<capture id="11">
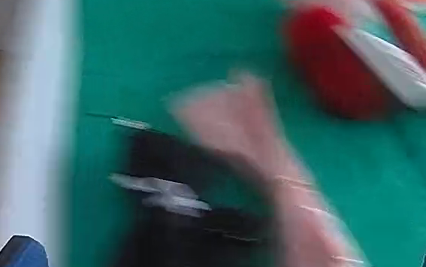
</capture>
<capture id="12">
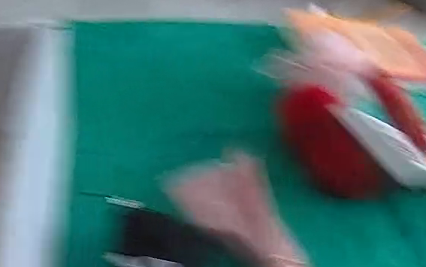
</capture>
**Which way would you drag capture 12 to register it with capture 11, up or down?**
up

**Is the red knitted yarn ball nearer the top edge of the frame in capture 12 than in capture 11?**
no

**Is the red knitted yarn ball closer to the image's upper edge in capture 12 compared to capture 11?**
no

